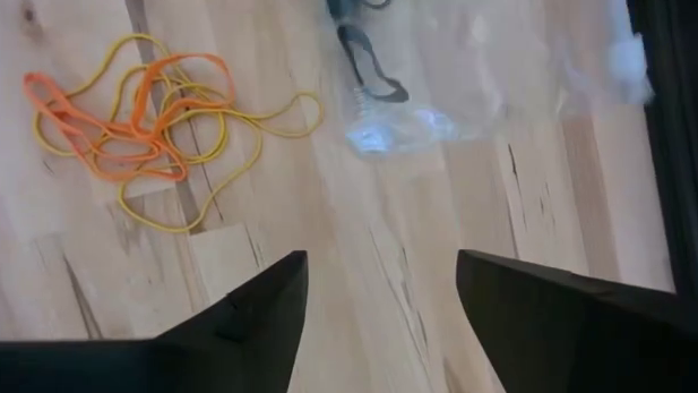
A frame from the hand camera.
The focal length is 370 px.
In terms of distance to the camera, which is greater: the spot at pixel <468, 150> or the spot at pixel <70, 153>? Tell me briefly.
Farther: the spot at pixel <468, 150>
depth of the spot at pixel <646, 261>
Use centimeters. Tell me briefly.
Its depth is about 29.9cm.
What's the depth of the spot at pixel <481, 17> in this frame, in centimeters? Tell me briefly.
26.4cm, roughly.
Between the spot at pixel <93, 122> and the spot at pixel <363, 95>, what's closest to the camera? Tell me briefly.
The spot at pixel <93, 122>, I think.
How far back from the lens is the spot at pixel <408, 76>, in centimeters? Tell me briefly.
Close to 25.3cm.
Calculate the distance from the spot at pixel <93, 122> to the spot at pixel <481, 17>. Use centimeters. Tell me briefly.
That's roughly 26.2cm.
